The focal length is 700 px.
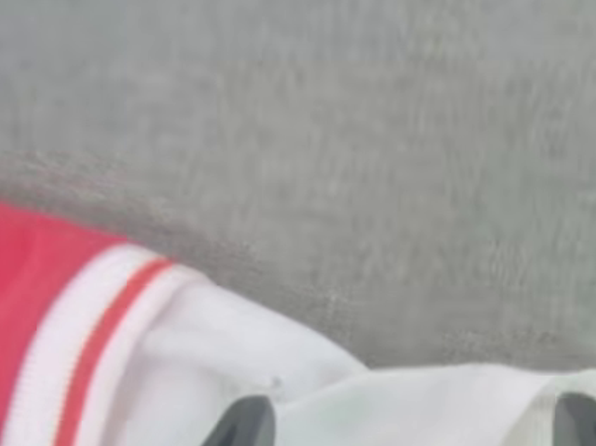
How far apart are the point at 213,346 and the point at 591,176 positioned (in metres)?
0.095

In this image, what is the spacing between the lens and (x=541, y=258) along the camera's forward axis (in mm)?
150

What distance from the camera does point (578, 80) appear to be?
16.9 centimetres

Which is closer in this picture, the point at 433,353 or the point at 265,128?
the point at 433,353

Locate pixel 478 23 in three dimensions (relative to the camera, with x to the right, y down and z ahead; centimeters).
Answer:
(4.7, -5.2, 18.3)

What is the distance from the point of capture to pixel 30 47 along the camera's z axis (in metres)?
0.207

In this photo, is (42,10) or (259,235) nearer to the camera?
(259,235)

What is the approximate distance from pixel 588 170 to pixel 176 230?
0.322ft

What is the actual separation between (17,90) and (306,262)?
0.096 metres

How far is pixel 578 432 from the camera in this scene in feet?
0.281

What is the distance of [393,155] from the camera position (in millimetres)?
169

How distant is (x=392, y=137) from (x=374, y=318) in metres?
0.047

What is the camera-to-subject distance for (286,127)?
0.178 m

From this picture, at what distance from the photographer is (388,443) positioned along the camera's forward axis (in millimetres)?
114

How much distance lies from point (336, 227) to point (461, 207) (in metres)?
0.030

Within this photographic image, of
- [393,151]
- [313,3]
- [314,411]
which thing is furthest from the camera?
[313,3]

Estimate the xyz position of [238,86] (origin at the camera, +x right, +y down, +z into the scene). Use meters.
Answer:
(-0.015, -0.034, 0.186)

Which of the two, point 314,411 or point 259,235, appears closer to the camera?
point 314,411

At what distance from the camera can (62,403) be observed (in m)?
0.118

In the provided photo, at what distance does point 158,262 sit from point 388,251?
53 millimetres

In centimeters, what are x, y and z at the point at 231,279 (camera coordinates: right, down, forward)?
(-1.5, 1.3, 16.2)

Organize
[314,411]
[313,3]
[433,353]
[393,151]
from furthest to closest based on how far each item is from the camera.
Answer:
[313,3] > [393,151] > [433,353] > [314,411]

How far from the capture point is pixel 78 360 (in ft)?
0.392
